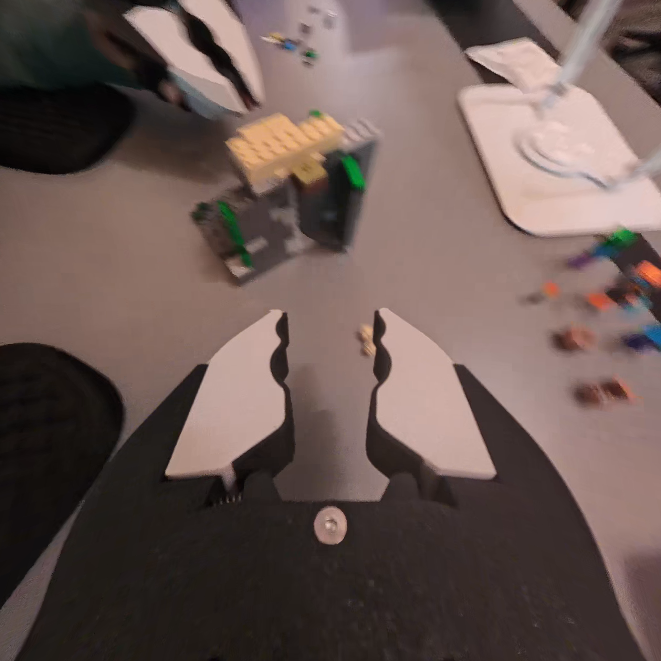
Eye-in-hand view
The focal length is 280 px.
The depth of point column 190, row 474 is sixty-one millimetres.
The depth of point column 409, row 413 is seventy-five millimetres.
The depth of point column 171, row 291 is two hundred thirty-two millimetres.
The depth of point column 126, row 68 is two hundred fifty-four millimetres.
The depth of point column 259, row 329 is one hundred ten millimetres.
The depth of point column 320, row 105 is three hundred twenty-eight millimetres.
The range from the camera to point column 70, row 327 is two hundred eighteen millimetres.
